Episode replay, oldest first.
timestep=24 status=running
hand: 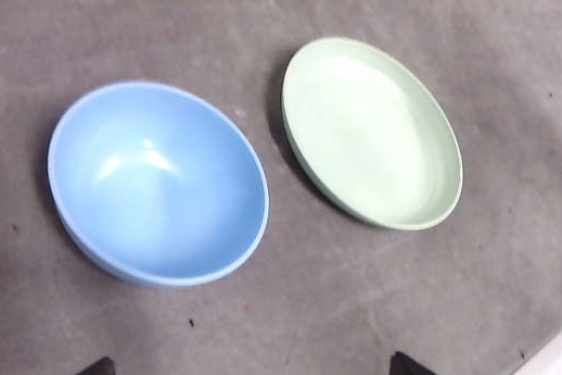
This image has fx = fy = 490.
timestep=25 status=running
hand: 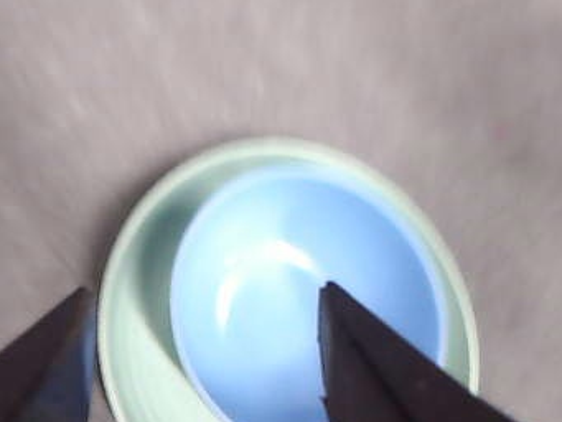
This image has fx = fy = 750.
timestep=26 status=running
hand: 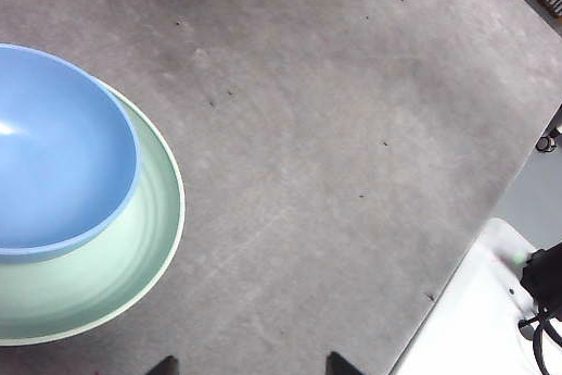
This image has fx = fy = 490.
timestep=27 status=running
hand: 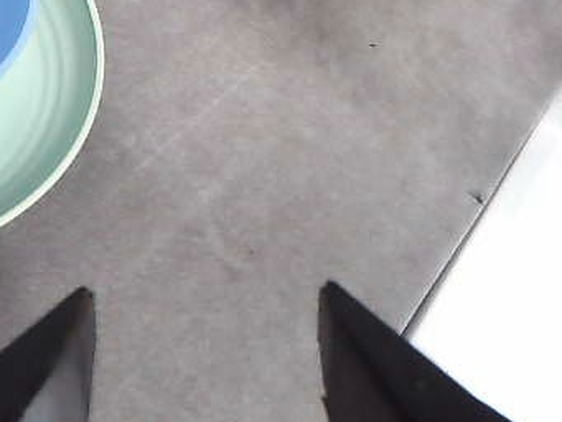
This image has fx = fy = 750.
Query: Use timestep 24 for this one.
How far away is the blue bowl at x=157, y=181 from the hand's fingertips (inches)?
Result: 9.8in
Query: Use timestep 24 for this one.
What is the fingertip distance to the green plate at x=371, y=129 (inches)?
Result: 16.1in
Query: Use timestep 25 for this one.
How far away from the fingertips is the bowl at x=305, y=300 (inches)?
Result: 12.0in
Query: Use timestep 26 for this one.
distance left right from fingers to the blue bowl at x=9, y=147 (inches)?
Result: Left 5.8in
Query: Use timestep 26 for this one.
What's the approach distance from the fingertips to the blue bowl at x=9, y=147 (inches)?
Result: 7.6in
